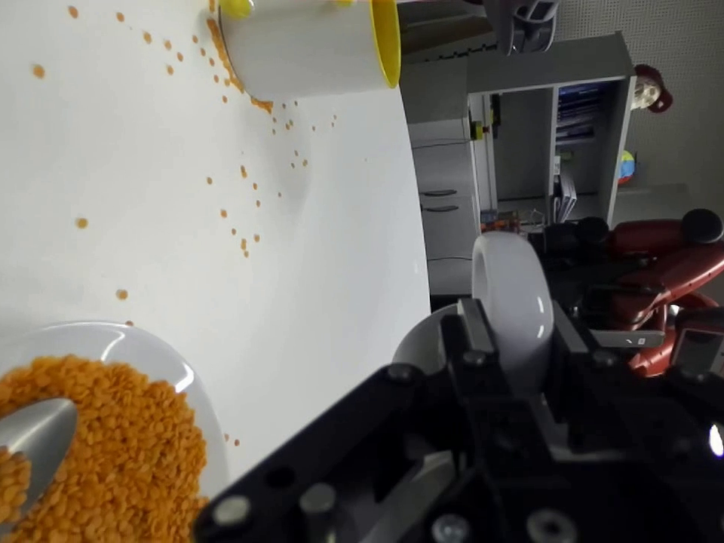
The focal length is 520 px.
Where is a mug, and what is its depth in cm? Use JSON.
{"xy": [312, 47], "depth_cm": 31.0}
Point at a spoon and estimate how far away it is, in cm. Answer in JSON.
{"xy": [34, 431], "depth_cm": 16.6}
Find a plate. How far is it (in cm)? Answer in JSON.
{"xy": [108, 342], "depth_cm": 19.8}
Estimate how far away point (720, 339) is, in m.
1.857
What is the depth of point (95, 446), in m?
0.191
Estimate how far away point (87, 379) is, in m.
0.188
